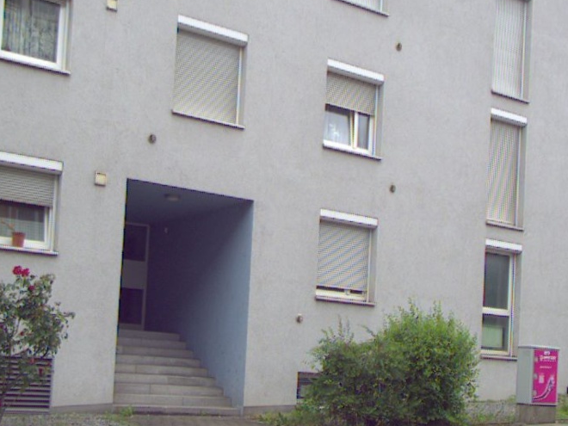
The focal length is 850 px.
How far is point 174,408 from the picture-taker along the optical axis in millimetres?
13918

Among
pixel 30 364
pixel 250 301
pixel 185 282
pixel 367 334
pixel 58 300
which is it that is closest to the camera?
pixel 30 364

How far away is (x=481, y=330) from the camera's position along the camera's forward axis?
61.8 feet

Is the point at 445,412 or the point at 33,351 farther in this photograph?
the point at 445,412

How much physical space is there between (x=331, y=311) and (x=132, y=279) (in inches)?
183

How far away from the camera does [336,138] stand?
1667 cm

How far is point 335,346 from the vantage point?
13.1 m

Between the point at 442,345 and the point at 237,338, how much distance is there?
3.56 metres

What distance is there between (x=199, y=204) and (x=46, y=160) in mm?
4072

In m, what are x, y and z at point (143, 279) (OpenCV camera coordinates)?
(-3.07, 1.38, 18.16)

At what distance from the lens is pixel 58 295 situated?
42.0 ft

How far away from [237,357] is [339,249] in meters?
3.06

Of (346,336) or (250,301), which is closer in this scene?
(346,336)

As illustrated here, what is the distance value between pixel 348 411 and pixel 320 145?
5090 mm

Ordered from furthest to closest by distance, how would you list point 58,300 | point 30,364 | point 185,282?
point 185,282 > point 58,300 > point 30,364

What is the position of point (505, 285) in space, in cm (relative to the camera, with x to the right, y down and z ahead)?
(484, 157, 1921)

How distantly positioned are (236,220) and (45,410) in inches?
194

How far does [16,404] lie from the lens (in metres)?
12.3

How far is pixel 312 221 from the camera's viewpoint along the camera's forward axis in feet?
52.7

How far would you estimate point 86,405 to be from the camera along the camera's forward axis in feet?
42.2

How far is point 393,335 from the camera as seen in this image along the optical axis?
537 inches

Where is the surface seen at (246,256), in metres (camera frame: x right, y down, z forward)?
(-0.68, 0.74, 14.99)
